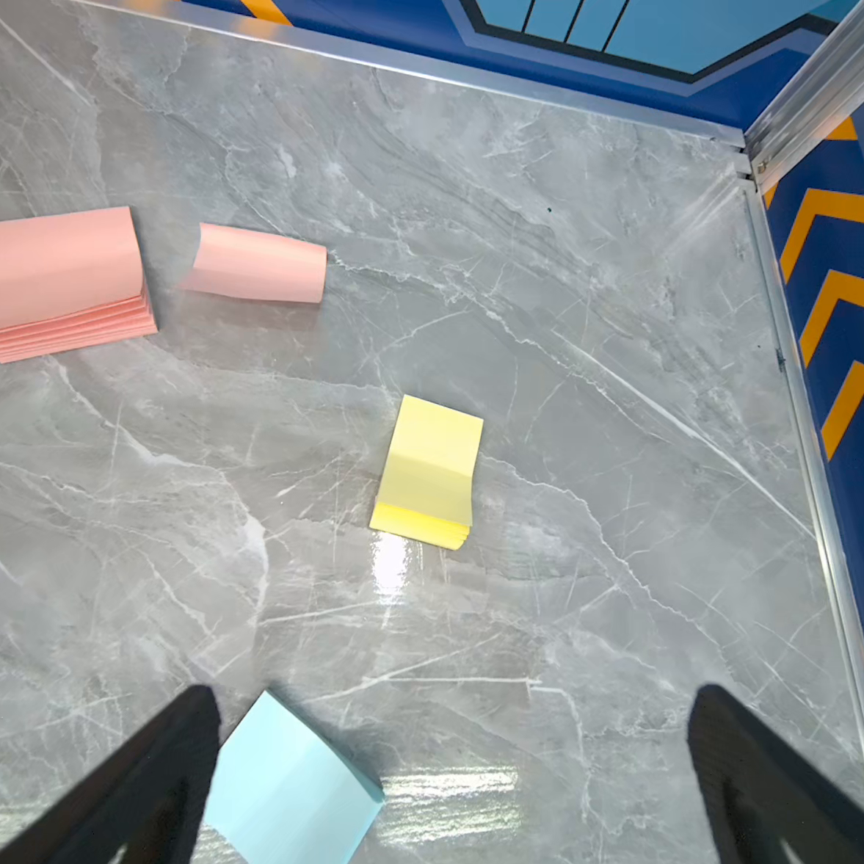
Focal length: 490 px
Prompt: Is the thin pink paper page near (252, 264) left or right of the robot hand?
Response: left

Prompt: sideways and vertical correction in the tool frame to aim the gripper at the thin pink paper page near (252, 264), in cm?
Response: left 12.6, up 3.8

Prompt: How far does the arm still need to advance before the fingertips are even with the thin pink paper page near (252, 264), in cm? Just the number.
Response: 24.8

